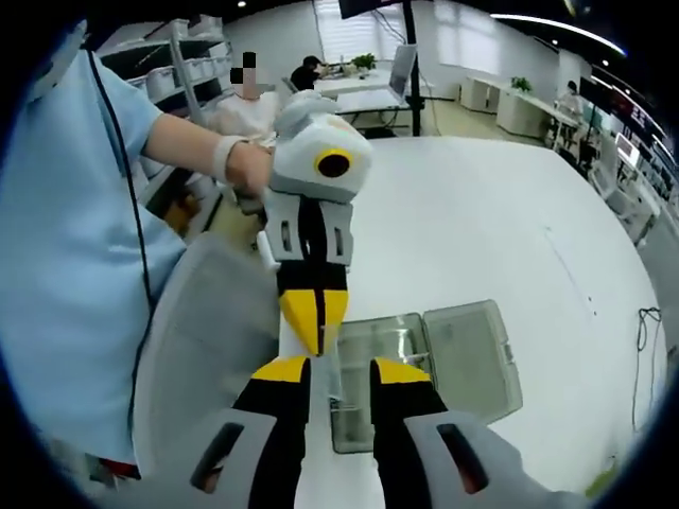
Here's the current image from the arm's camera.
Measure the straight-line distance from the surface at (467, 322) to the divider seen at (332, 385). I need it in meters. About 0.194 meters.
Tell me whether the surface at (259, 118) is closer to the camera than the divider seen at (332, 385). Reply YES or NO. NO.
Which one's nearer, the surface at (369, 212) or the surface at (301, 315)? The surface at (301, 315).
